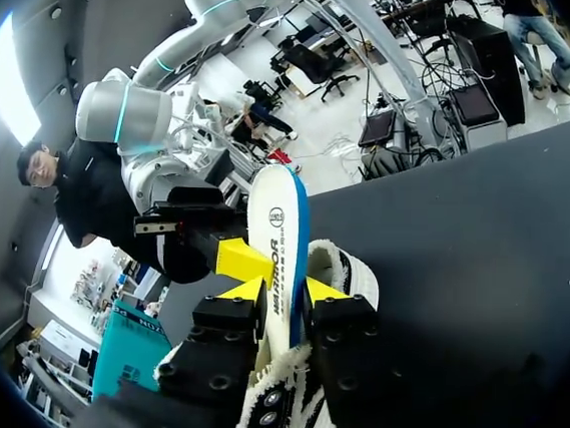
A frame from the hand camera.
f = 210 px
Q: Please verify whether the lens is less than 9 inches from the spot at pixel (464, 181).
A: Yes
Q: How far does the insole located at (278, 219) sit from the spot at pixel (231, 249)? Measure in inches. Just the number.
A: 1.6
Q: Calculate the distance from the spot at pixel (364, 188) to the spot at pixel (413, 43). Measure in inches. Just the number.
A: 32.0
